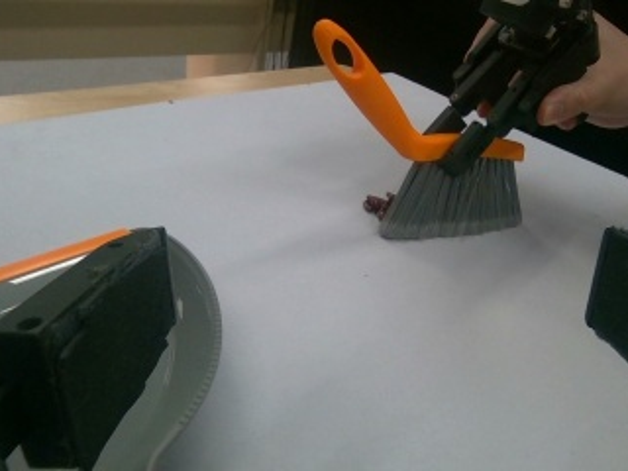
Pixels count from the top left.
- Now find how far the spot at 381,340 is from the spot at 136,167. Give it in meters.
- Roughly 0.225 m.
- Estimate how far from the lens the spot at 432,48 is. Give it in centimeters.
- Maybe 99.8 cm.
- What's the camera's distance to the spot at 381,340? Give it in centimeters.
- That's 23.3 cm.
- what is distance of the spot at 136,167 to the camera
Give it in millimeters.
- I'd say 329 mm.
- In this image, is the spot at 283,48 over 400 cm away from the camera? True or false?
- False.
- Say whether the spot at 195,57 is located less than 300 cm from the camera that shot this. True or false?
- True.
